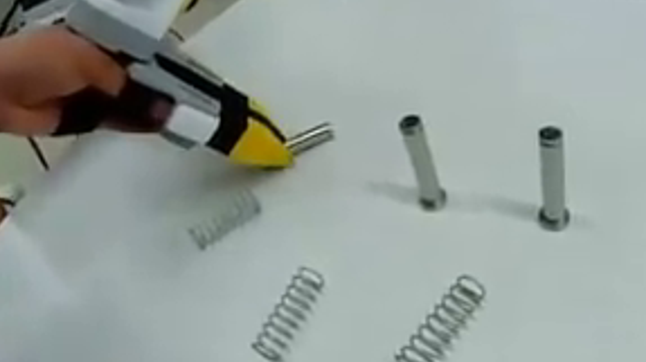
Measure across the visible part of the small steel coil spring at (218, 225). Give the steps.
Real size ≈ 5.2 cm
Endpoints: (196, 241), (257, 198)
Size in the image = √((257 − 196)² + (241 − 198)²) = 75 px
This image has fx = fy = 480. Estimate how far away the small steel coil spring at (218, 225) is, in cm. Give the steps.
Depth = focal length × real size ÷ size in the image = 480 × 5.2 ÷ 75 = 33.3 cm
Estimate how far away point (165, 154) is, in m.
0.446
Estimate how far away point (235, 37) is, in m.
0.616
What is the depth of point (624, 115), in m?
0.260
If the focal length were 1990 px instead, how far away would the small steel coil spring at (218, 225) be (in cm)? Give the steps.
Depth = focal length × real size ÷ size in the image = 1990 × 5.2 ÷ 75 = 138.0 cm
